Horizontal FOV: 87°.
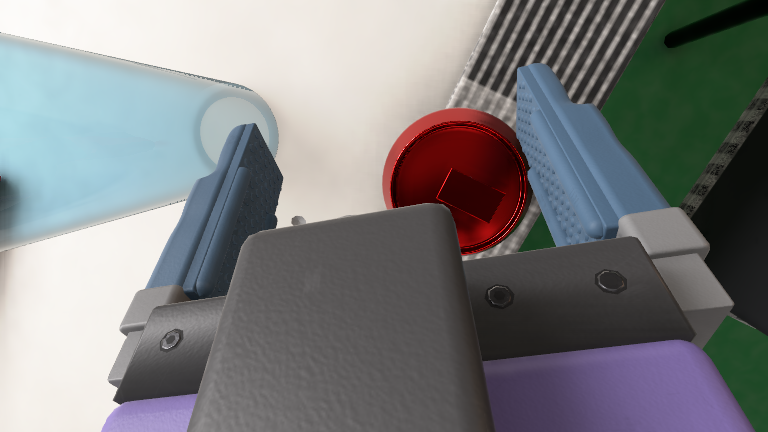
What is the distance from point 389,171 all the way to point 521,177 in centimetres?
5.4

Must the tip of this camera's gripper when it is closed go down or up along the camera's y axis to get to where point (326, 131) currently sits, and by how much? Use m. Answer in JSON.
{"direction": "up", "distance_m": 0.026}

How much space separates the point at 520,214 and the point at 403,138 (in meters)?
0.057

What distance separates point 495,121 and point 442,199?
39 millimetres

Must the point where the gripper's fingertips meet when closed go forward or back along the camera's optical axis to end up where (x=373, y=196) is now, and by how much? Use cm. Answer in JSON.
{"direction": "forward", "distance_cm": 13.7}

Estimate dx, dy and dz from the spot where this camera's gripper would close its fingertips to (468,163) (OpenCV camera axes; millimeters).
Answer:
(32, 12, 8)

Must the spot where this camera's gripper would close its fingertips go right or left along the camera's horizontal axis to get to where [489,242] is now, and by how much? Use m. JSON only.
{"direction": "right", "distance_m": 0.042}

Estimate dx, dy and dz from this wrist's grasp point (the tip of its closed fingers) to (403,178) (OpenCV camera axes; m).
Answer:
(0.006, 0.018, 0.013)

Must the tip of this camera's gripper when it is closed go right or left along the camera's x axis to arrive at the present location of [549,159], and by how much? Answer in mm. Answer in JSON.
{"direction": "right", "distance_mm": 42}

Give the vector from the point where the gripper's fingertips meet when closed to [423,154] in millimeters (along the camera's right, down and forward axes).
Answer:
(14, 9, 10)

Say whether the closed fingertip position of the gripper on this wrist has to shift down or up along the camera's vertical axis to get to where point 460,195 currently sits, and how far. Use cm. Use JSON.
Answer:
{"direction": "down", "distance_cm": 2.5}

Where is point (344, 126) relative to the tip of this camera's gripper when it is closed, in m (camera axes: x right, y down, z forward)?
(-0.029, -0.029, 0.129)

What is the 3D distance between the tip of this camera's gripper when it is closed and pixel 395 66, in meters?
0.134

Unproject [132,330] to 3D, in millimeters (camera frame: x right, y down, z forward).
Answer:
(-58, 26, 93)

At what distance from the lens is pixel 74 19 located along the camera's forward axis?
0.295 m

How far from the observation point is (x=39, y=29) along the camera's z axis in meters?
0.301

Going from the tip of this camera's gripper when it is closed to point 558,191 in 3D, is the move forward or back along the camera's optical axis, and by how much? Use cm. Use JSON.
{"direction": "back", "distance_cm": 4.0}

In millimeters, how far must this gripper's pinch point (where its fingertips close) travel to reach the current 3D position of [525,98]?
50

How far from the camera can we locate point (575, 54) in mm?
238

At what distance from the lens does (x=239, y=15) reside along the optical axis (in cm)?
27.8
